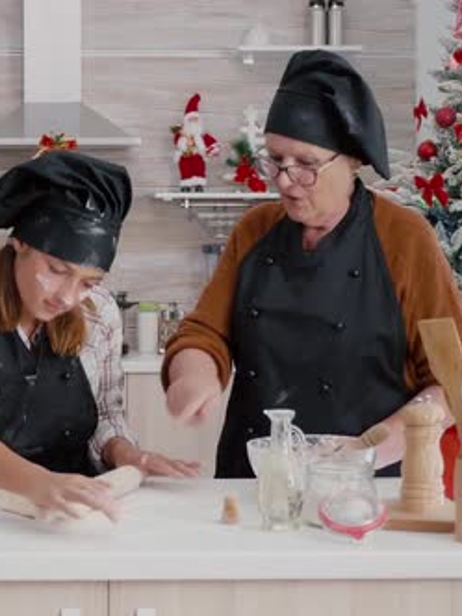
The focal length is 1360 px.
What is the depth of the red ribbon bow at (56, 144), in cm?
520.3
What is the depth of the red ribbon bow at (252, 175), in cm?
544.5
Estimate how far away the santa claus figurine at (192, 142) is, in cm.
541.4
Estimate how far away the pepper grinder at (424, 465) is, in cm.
218.9
